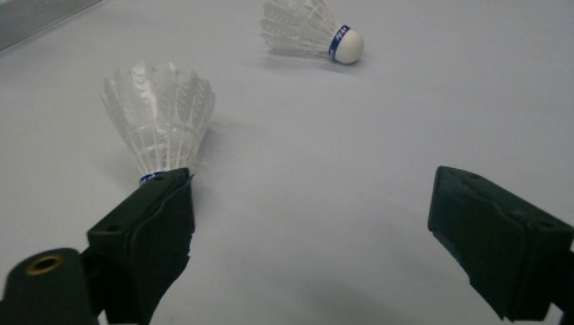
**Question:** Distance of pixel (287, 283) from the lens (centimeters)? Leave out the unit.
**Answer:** 13.3

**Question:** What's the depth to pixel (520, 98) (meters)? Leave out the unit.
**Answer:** 0.202

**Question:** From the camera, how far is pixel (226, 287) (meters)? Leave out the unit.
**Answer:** 0.134

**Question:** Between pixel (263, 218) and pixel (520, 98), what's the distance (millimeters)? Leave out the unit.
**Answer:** 195

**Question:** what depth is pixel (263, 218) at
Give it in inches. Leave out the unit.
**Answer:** 6.1

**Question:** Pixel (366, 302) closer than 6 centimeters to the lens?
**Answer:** No.

